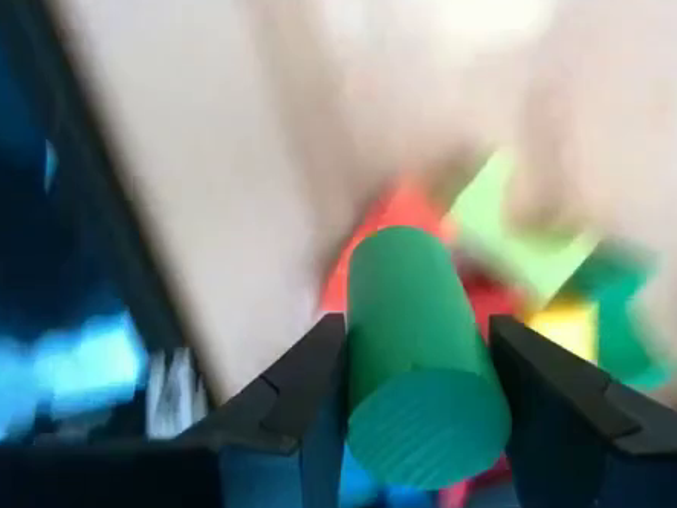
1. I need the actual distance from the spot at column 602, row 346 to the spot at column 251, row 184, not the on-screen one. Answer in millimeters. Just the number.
175
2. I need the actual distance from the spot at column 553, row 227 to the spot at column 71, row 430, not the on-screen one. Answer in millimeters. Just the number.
255
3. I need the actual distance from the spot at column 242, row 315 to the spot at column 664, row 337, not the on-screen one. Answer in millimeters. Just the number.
211
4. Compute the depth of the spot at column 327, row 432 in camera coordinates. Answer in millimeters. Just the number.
72
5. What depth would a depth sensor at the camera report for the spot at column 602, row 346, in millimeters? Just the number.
219
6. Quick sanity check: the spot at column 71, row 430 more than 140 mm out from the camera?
Yes.
